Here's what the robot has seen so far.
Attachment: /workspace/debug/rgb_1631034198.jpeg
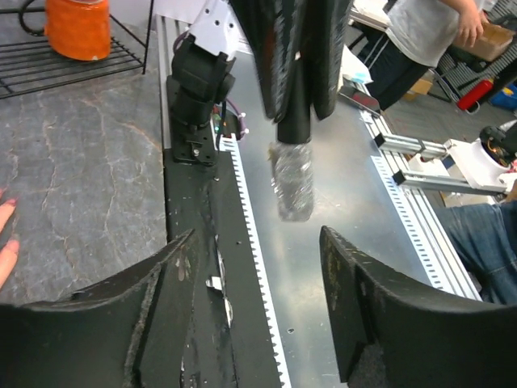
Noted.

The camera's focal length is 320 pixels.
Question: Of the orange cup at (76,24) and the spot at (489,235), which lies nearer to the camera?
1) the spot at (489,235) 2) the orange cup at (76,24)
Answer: 2

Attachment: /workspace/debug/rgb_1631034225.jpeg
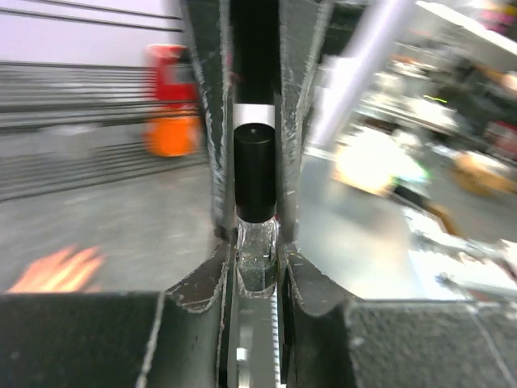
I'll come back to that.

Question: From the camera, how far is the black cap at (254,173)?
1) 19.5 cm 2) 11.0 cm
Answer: 2

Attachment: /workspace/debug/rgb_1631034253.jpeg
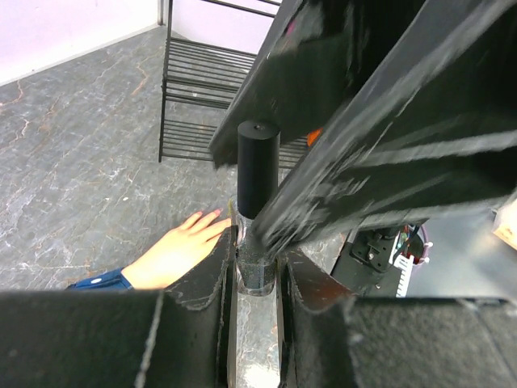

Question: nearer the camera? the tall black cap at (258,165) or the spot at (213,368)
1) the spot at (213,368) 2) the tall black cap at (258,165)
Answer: 1

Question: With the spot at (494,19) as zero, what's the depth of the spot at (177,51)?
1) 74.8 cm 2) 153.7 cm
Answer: 1

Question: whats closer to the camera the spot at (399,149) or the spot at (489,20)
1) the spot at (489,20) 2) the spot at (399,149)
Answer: 1

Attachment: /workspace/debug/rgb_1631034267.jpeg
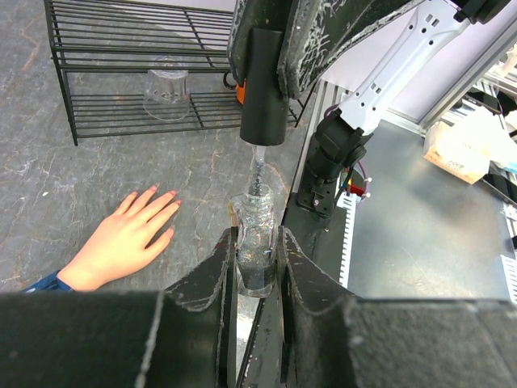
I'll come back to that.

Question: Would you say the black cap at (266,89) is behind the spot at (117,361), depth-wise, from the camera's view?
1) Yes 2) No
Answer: 1

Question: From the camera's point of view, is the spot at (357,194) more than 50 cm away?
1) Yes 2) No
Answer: 1

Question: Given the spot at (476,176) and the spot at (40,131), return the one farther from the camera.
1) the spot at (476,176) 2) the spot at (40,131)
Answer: 1

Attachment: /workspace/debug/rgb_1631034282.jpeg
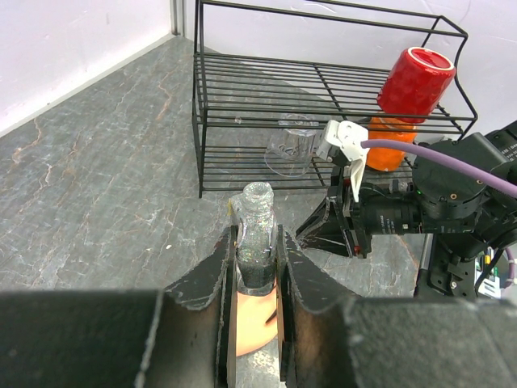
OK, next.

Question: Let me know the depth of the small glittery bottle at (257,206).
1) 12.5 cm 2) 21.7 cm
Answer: 1

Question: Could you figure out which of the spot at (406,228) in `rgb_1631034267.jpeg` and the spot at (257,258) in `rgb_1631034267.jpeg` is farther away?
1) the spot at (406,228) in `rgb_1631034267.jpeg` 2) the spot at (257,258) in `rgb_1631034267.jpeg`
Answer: 1

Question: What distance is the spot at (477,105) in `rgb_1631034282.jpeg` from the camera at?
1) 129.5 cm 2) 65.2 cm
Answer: 2

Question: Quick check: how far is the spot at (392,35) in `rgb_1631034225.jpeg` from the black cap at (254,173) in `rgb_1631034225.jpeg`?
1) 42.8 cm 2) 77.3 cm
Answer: 2

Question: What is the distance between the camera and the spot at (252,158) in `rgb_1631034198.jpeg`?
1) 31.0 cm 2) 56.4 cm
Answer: 2

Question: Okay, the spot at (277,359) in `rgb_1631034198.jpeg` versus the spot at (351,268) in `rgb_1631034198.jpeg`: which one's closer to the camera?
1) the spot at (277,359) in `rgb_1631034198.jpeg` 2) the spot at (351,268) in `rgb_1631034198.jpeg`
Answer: 2

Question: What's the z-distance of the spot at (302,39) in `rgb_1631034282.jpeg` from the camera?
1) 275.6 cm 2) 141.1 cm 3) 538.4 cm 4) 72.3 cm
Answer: 4

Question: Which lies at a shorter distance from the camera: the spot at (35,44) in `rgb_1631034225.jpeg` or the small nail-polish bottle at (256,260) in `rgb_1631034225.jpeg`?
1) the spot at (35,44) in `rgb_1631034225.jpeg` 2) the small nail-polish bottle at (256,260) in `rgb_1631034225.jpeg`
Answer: 2

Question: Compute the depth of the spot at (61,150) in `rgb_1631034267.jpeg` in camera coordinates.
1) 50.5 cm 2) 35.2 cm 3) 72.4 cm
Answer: 1

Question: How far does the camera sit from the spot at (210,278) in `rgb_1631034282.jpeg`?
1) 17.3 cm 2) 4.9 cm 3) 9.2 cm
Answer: 3

